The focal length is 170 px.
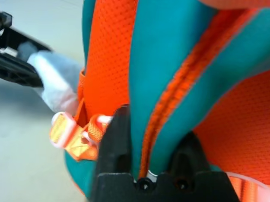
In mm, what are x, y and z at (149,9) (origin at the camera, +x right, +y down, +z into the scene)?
(5, -33, 60)

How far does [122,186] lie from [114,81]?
8.6 centimetres

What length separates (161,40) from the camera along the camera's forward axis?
0.061 metres

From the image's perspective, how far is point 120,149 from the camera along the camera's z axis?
0.250ft

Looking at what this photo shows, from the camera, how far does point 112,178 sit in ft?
0.205

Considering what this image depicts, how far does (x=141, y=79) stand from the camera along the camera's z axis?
72mm

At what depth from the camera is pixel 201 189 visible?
61 mm

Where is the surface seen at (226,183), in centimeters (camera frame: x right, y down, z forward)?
(3.4, 3.1, 6.3)

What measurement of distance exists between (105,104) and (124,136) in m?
0.070

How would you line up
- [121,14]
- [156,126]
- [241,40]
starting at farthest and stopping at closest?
[121,14], [156,126], [241,40]

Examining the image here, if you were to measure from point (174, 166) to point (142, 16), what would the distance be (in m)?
0.069

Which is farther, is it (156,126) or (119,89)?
(119,89)

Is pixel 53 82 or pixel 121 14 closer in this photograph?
pixel 121 14

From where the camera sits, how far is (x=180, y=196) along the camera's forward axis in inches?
2.29

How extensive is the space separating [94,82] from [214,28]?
0.352ft

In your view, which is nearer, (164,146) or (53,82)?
(164,146)

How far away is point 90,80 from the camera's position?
0.146 meters

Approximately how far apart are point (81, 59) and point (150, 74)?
0.335 metres

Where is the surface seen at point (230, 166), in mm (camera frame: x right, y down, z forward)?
(80, 56, 143)

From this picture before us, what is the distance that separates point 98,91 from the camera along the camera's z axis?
146mm

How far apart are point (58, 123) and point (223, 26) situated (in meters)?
0.141

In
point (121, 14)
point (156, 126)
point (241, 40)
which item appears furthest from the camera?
point (121, 14)

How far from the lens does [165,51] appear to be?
6.1 cm
